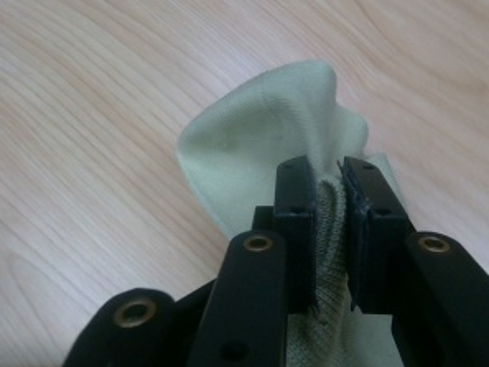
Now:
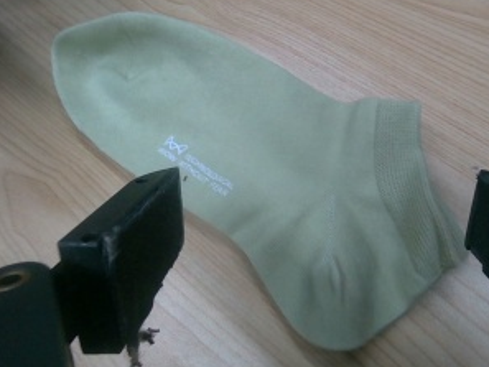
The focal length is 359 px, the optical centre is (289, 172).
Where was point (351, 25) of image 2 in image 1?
[475, 185]
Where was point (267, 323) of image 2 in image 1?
out of view
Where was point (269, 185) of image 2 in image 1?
out of view
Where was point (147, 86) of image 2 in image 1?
hidden
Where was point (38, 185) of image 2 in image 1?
out of view
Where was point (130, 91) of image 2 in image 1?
hidden
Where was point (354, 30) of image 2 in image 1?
[479, 192]
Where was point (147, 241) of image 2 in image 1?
on the gripper
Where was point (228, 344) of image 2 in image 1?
out of view
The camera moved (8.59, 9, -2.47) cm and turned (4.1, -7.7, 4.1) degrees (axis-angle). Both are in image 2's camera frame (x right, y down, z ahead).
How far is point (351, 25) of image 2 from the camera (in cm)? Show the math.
In image 1: (475, 185)
Lens distortion: small
Corrected for the turn = (475, 185) rotated by (-4.1, 7.7, -4.1) degrees = (544, 197)
Disparity in x = 544 - 351 = 193 px
Pixels from centre = 544 - 289 = 255 px
Depth = (focal length * move right - pixels from centre * move ahead) / disparity = (359 * 8.59 - 255 * (-2.47)) / 193 = (3083.81 - (-629.85)) / 193 = 3713.66 / 193 = 19.2 cm
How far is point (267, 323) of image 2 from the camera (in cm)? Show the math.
In image 1: out of view, so can't triangulate
Depth ≈ 13.5 cm
